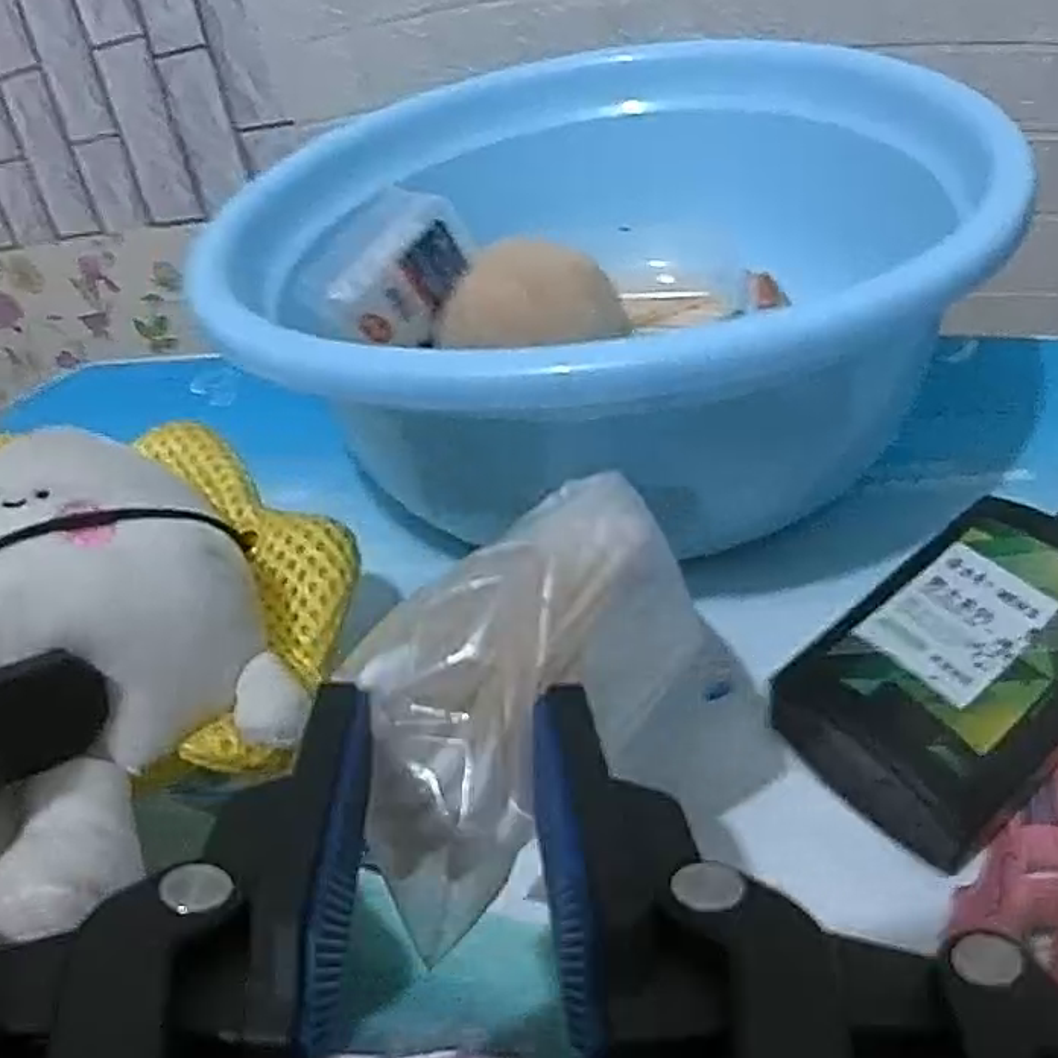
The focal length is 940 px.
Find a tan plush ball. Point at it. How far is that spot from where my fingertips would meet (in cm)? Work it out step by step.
Where the fingertips would meet: at (459, 722), depth ≈ 12.9 cm
Tan plush ball: at (525, 288), depth ≈ 20.3 cm
Ahead = object depth - fingertip depth = 20.3 - 12.9 = 7.4 cm
Right of the fingertips ≈ 1.5 cm
Down from the fingertips ≈ -7.6 cm
Distance = √(ahead² + right² + down²) = √(7.4² + 1.5² + (-7.6)²) = 10.7 cm
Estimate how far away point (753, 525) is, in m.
0.231
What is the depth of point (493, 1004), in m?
0.165
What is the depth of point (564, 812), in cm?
9.2
